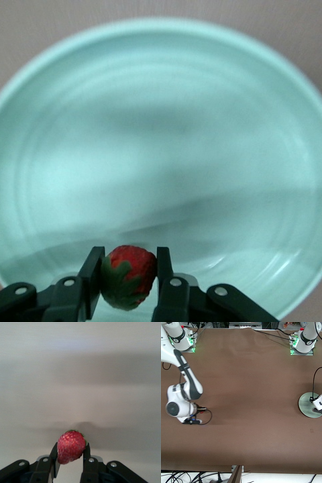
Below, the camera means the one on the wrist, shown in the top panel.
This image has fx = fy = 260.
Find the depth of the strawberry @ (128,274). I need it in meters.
0.127 meters.
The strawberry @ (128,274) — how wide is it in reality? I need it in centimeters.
Approximately 2.7 centimeters.
